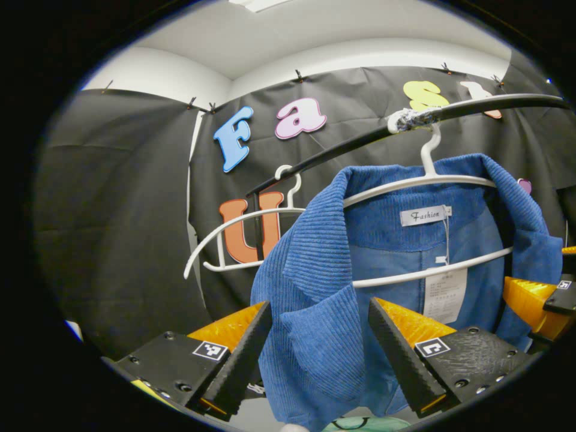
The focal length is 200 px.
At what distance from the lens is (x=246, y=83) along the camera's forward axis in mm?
1442

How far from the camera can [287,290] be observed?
142 mm

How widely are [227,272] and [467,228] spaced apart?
80.9cm

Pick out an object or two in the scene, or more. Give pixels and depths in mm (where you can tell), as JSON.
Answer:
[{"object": "blue corduroy jacket", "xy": [321, 300]}, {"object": "dark rail", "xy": [478, 107]}, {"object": "white hanger", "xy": [418, 180]}, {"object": "paper tag", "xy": [444, 293], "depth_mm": 128}, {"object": "empty hanger", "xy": [239, 219]}]

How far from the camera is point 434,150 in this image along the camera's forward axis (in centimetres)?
44.2

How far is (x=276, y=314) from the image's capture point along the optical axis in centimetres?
13.9

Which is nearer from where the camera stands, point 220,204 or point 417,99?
point 417,99

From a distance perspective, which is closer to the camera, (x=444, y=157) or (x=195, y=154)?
(x=444, y=157)

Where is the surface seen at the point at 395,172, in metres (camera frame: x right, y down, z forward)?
(0.094, -0.045, 0.147)

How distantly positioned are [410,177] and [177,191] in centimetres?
89.4

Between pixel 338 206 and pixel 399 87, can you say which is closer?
pixel 338 206

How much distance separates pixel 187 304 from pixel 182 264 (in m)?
0.199

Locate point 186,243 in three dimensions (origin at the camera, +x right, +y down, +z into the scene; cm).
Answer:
(-45.7, 13.2, 76.7)

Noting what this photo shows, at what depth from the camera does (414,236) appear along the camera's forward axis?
147mm

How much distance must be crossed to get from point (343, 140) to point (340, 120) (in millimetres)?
97

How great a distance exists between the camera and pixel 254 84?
1.388 meters

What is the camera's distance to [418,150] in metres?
0.467

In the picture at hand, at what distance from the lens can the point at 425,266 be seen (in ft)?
0.459
